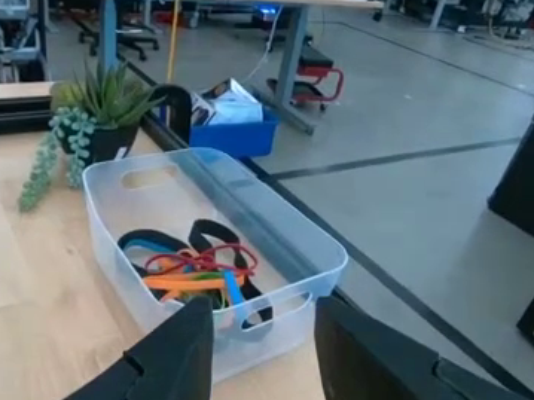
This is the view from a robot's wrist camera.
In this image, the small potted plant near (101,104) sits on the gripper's left.
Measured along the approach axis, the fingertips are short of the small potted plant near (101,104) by 430 millimetres.
